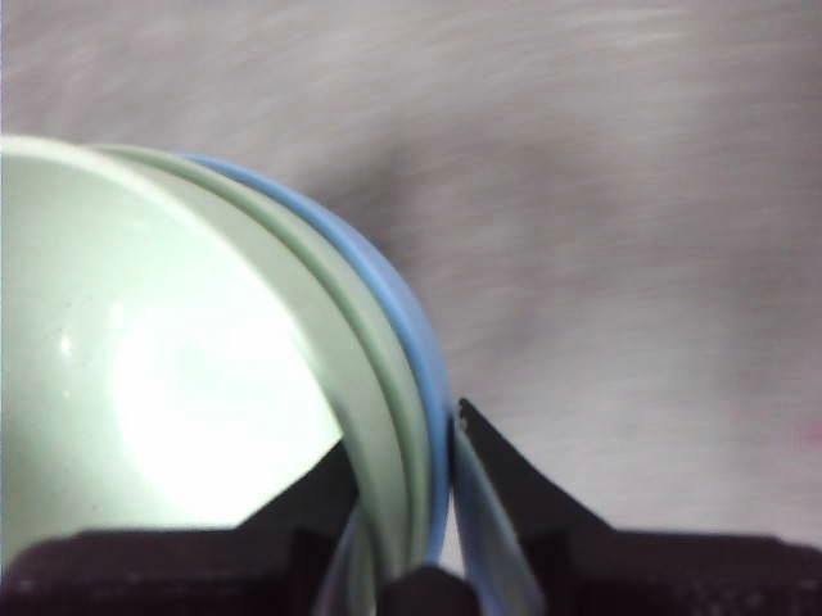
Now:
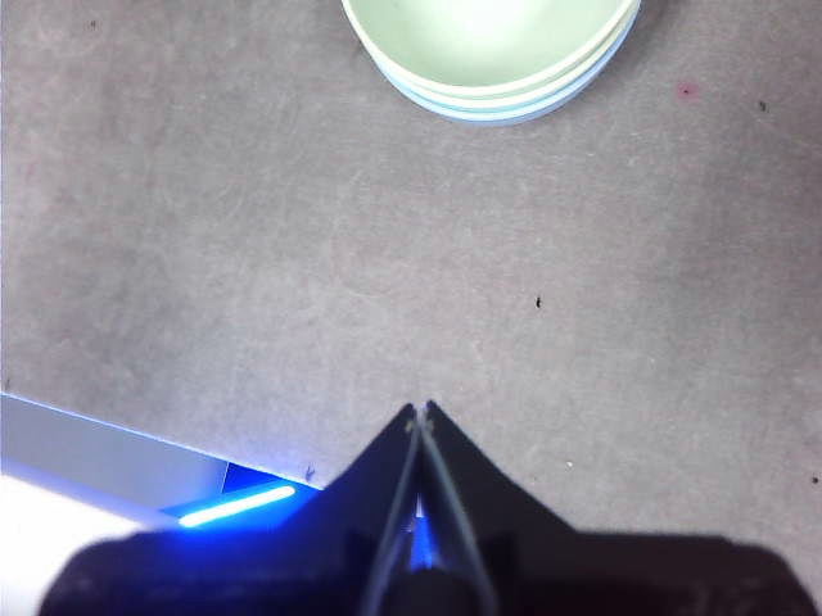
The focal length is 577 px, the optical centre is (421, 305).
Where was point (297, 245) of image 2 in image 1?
out of view
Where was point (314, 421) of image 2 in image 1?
out of view
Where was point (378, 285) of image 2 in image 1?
out of view
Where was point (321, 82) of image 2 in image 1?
hidden
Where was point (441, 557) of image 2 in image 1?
on the gripper
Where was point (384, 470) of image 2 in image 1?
on the gripper
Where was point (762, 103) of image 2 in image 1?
out of view
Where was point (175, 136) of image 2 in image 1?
hidden
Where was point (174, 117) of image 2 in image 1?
hidden
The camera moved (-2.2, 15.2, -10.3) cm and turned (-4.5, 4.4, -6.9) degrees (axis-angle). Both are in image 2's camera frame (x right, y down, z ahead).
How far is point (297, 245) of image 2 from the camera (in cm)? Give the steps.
Same point in image 1: out of view, so can't triangulate
Estimated depth: about 34.7 cm
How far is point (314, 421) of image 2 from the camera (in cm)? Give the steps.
Same point in image 1: out of view, so can't triangulate
Estimated depth: about 33.8 cm
